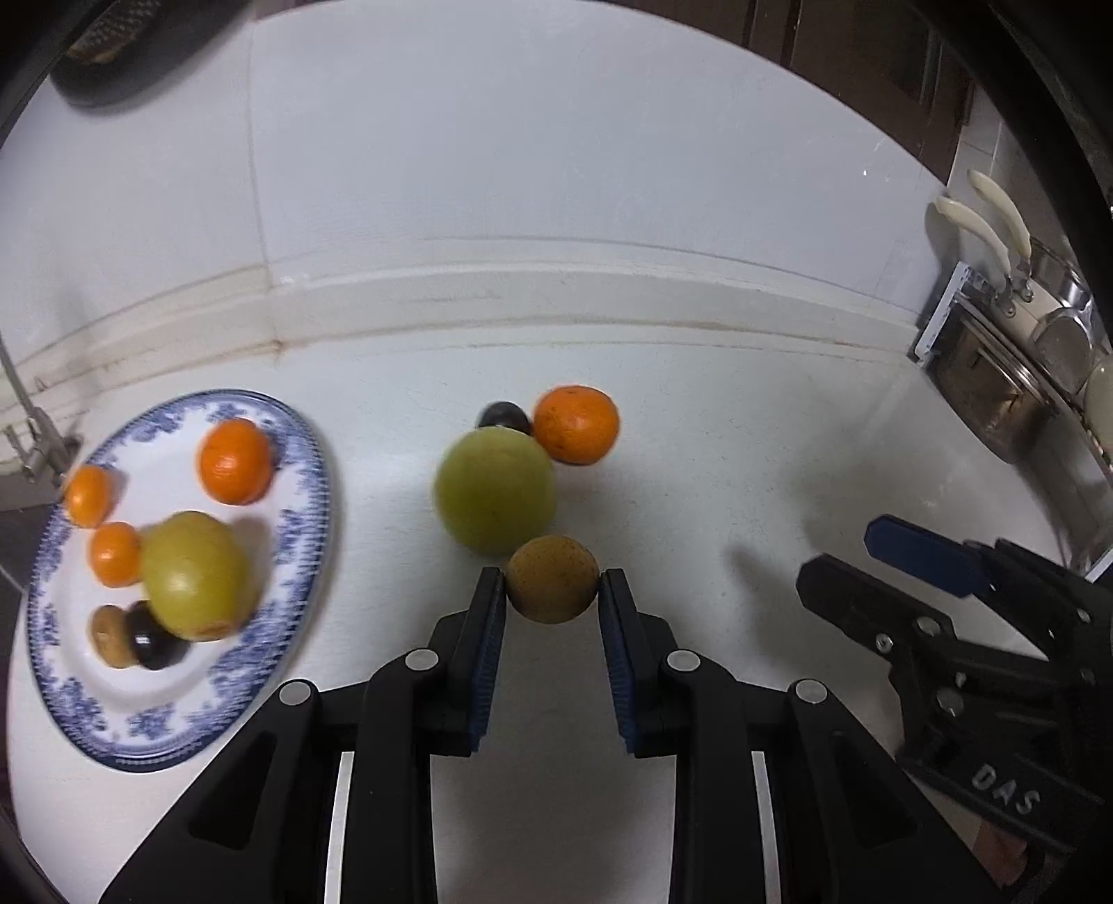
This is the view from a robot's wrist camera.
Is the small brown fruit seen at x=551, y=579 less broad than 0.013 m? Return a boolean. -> false
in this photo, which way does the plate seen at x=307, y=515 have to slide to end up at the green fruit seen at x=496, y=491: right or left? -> right
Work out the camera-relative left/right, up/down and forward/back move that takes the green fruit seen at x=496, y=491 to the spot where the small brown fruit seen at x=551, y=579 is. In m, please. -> right 0.020 m, then down 0.023 m, then back 0.033 m
